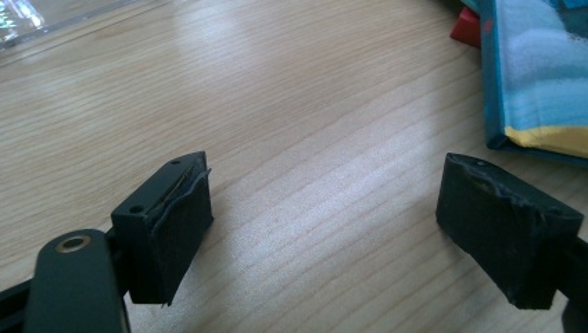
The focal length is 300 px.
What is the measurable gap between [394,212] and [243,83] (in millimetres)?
80

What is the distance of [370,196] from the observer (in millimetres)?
104

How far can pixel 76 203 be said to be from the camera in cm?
10.5

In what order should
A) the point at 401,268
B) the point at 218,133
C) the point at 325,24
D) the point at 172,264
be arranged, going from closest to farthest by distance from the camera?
1. the point at 172,264
2. the point at 401,268
3. the point at 218,133
4. the point at 325,24

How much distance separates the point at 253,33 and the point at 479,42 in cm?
10.3

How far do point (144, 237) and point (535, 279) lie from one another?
0.080m

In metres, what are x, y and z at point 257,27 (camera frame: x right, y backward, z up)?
(-0.018, -0.144, 0.067)

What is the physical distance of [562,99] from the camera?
87 mm

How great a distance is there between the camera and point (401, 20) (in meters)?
0.145

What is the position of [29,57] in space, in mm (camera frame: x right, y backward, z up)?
(-121, -137, 50)

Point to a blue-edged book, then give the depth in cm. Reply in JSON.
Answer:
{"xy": [534, 77], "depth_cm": 9.1}

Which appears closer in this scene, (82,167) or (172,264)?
(172,264)

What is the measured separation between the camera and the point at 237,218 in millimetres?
101

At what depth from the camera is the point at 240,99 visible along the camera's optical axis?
124mm

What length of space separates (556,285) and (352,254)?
1.94 inches

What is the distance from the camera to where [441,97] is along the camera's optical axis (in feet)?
0.405

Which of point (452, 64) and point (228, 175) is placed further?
point (452, 64)

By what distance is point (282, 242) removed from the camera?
0.321ft
